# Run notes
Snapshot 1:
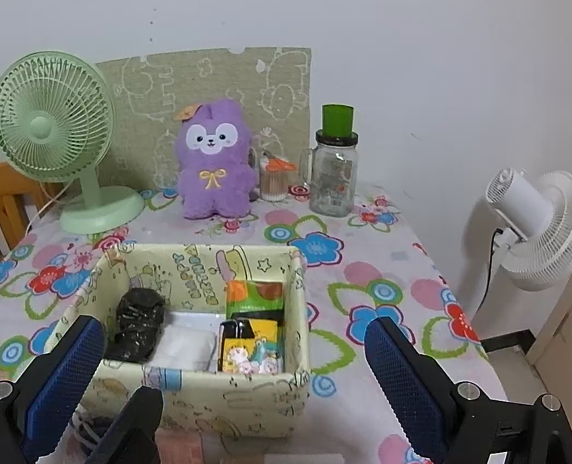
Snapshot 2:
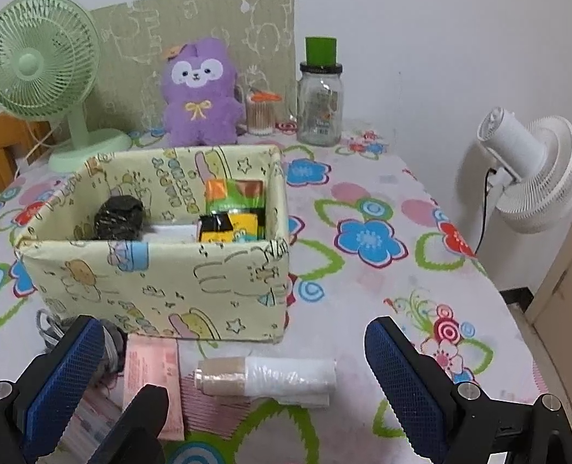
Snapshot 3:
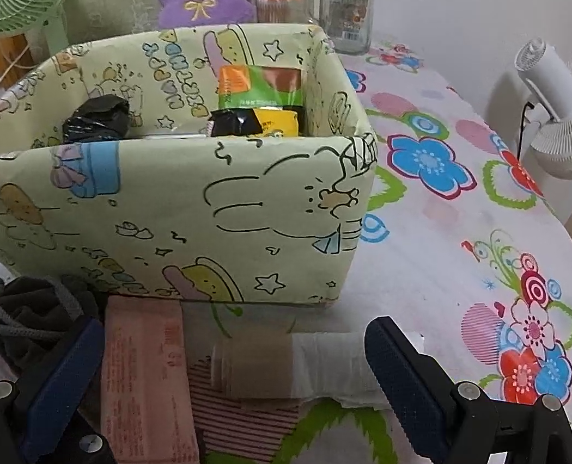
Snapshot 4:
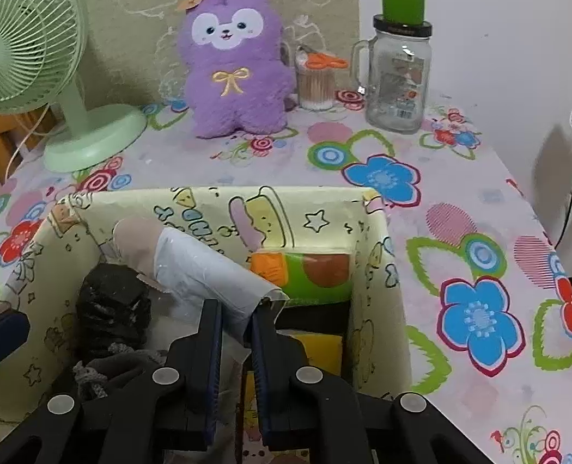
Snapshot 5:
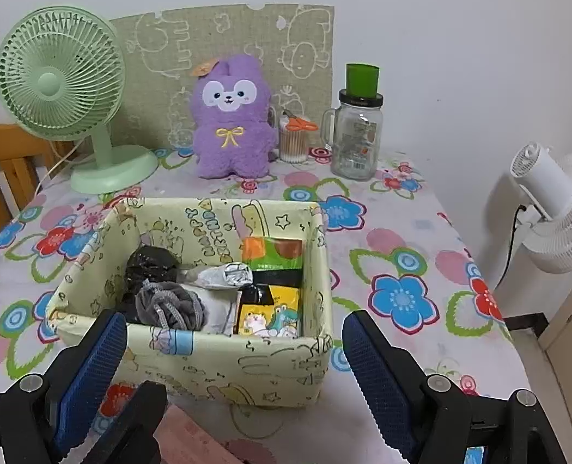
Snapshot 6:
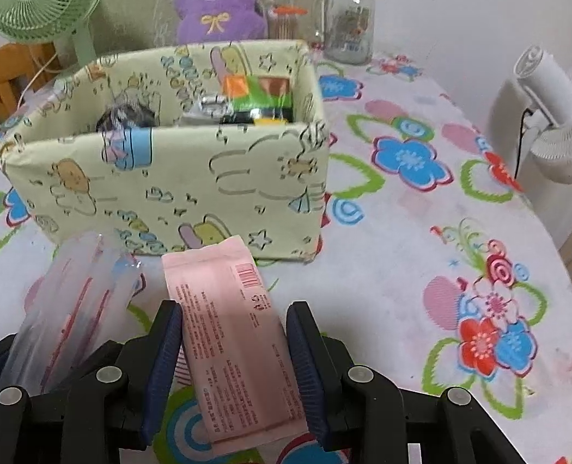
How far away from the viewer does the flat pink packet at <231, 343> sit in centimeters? Maybe 11.4 cm.
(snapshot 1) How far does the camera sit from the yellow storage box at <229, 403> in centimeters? That's 20.8 cm.
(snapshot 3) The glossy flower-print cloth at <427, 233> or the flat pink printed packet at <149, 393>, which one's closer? The flat pink printed packet is the nearer one.
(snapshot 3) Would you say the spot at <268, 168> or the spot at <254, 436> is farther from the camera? The farther one is the spot at <254, 436>.
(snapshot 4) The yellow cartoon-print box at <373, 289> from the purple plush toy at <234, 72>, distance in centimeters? Around 31.7 cm.
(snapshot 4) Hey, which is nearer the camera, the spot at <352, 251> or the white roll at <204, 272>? The white roll at <204, 272> is nearer.
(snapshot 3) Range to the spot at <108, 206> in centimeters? 10.6 cm from the camera.
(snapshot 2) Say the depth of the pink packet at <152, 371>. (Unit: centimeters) Close to 20.7 cm.
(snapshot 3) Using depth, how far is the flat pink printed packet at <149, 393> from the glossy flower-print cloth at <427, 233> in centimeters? It's about 18.5 cm.
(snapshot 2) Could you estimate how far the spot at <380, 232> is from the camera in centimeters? Approximately 36.9 cm.
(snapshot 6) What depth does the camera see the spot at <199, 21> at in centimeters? Close to 42.4 cm.
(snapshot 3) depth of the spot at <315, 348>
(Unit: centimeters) About 13.7 cm from the camera.
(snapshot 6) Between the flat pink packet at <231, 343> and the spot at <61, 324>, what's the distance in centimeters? The distance is about 6.6 cm.
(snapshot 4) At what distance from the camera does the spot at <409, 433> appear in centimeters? Estimated at 6.0 cm.
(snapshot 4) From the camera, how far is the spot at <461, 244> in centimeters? It's roughly 27.0 cm from the lens.
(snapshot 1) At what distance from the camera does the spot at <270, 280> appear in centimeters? Approximately 33.5 cm.
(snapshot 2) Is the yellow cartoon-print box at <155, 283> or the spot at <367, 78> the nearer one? The yellow cartoon-print box at <155, 283>, by the look of it.
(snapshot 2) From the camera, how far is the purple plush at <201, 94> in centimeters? Close to 51.5 cm.
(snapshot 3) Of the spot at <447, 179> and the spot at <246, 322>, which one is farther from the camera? The spot at <447, 179>, I'd say.
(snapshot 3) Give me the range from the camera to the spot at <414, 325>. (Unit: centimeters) 16.5 cm.
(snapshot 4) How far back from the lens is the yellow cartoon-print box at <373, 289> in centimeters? I'd say 14.5 cm.
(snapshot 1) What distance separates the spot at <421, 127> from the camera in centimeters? Approximately 66.2 cm.
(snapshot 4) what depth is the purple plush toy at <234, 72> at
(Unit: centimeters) Roughly 35.9 cm.
